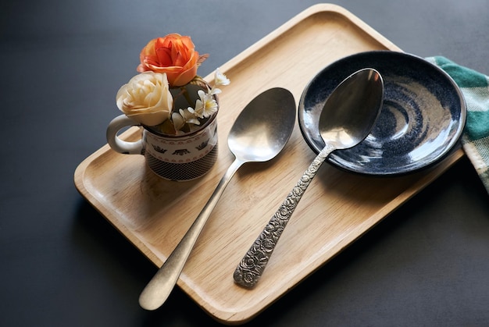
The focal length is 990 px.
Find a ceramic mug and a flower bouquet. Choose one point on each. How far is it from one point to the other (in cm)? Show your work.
Ceramic mug: at (169, 148), depth ~ 71.1 cm
Flower bouquet: at (170, 87), depth ~ 70.4 cm
Difference across the image ~ 4.3 cm
Depth difference = 71.1 - 70.4 = 0.7 cm
Distance = sqrt(difference across the image**2 + depth difference**2) = sqrt(4.3**2 + 0.7**2) = 4.4 cm
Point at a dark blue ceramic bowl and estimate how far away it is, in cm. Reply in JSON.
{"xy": [400, 118], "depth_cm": 77.1}
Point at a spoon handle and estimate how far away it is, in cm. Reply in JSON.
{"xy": [181, 251], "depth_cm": 69.2}
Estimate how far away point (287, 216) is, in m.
0.71
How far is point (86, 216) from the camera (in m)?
0.75
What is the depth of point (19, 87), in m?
0.82
